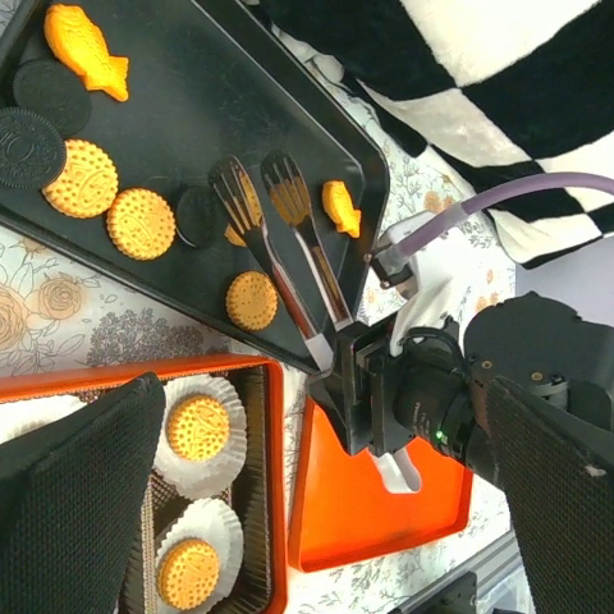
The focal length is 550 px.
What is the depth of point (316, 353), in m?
0.41
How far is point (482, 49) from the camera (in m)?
0.41
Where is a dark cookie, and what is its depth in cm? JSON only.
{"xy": [21, 150], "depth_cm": 30.8}
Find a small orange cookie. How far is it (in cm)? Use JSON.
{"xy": [186, 574], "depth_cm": 39.8}
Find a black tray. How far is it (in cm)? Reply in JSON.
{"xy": [228, 99], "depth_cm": 43.8}
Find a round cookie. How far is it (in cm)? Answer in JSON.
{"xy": [141, 223], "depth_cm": 37.3}
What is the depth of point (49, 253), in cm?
34.1
